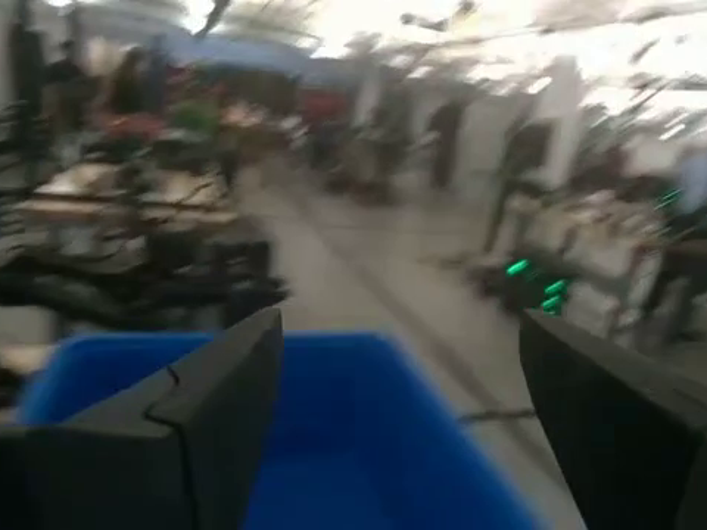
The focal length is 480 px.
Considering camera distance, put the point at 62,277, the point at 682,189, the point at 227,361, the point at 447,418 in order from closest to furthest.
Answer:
1. the point at 227,361
2. the point at 447,418
3. the point at 62,277
4. the point at 682,189

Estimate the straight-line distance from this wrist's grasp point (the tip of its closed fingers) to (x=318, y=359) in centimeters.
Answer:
56.6

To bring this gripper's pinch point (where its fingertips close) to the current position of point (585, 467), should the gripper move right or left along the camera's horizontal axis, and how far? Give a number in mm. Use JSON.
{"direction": "right", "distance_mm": 29}

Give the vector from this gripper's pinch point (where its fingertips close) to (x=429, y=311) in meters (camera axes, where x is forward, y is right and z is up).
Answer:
(3.387, 0.547, -0.322)

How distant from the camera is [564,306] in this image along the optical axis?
3.260 m

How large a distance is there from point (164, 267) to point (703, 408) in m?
0.759

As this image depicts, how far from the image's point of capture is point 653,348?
10.940ft

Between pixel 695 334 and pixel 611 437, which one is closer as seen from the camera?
pixel 611 437

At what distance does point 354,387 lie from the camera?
0.692m

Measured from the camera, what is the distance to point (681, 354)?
10.897ft

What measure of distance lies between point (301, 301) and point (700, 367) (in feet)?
8.978

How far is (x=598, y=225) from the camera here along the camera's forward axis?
3.196 metres

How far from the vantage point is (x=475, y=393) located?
2.493 metres

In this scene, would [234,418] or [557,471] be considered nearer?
[234,418]

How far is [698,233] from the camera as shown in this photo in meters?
3.112

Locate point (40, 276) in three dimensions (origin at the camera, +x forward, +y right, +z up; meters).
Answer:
(0.819, -0.545, -0.019)

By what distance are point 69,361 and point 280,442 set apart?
296 millimetres

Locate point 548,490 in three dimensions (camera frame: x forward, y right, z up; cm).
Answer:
(187.8, 77.9, -90.2)

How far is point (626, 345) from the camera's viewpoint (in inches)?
126.57

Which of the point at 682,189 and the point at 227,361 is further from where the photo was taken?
the point at 682,189

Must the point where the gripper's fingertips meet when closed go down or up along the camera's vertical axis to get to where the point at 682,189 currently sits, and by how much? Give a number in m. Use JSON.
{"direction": "up", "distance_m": 0.554}

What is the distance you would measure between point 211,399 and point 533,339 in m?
0.065

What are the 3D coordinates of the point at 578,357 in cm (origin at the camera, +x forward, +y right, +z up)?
(8.3, 3.9, -1.6)

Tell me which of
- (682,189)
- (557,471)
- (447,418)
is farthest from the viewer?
(682,189)

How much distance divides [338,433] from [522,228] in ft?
11.605

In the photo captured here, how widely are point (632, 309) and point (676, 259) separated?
0.420 meters

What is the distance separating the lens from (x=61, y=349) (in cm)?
54.7
